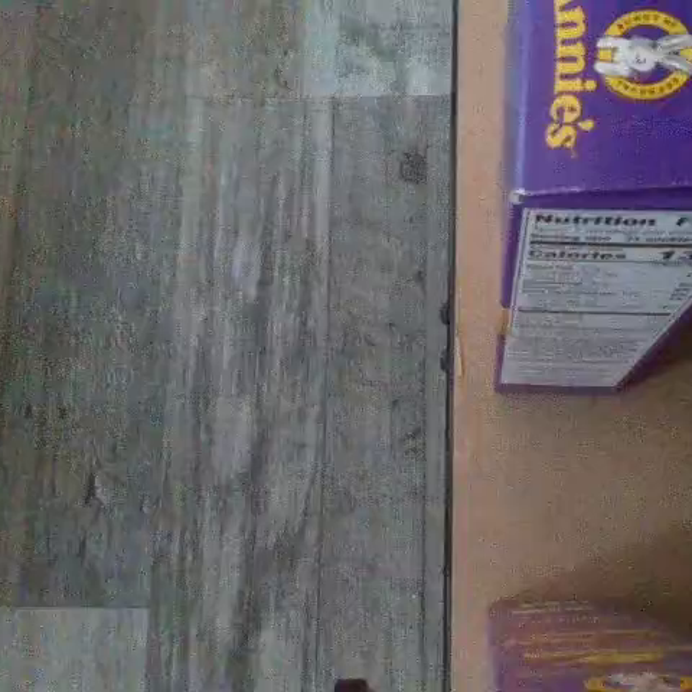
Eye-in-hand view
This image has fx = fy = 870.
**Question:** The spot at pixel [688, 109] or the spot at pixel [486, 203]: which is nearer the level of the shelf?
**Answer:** It's the spot at pixel [486, 203].

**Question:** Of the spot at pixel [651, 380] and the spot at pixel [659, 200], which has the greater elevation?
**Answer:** The spot at pixel [659, 200] is higher.

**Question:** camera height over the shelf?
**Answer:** The camera is at 33.4 centimeters.

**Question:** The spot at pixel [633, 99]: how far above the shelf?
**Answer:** Its height is 20.1 centimeters.

